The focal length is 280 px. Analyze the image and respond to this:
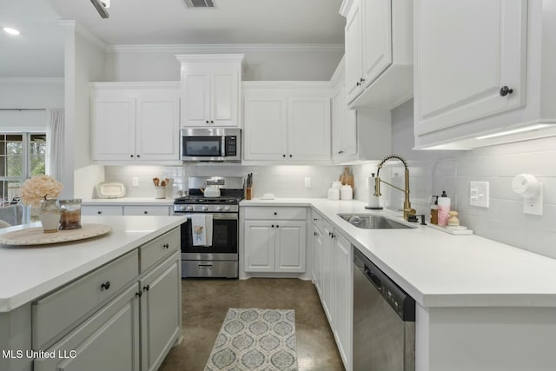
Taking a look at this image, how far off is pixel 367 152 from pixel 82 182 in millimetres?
3276

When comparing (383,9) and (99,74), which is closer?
(383,9)

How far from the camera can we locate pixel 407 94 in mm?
1961

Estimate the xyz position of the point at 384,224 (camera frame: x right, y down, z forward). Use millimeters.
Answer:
(803, 295, 2109)

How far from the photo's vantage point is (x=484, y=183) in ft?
4.42

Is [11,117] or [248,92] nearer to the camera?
[248,92]

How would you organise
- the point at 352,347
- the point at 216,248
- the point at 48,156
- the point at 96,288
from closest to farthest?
the point at 96,288
the point at 352,347
the point at 216,248
the point at 48,156

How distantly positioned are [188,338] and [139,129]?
258 cm

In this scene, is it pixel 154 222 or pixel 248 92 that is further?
pixel 248 92

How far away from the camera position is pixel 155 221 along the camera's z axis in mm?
1797

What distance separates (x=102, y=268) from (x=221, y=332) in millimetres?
1319

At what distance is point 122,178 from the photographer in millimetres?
3826

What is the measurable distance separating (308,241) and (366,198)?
2.63 feet

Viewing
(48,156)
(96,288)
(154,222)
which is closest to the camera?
(96,288)

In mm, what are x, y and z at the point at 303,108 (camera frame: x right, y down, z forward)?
(311, -939, 3396)

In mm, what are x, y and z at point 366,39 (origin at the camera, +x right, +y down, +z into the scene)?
(554, -917, 1756)

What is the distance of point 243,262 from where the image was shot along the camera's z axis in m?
3.20

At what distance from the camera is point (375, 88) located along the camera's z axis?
1.77m

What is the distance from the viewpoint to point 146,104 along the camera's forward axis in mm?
3490

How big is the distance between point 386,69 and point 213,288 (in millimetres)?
2569

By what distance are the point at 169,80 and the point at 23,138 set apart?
3.36 metres

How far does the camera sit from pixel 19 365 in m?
0.74

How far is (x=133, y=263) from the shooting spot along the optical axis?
132 cm
